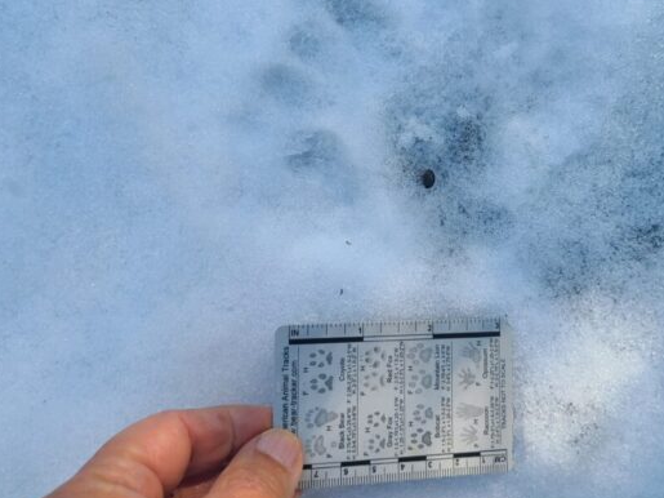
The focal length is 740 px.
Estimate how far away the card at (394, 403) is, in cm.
25.9
